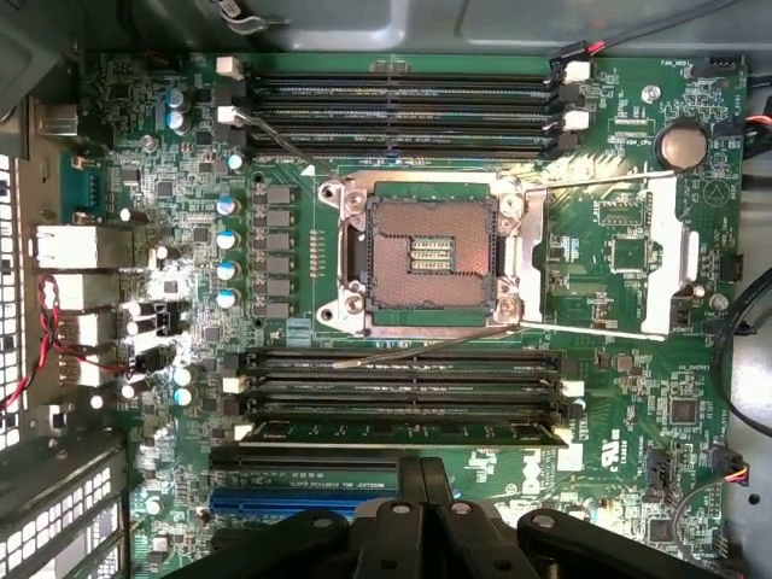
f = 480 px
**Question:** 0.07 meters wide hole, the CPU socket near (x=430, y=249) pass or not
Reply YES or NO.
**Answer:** NO.

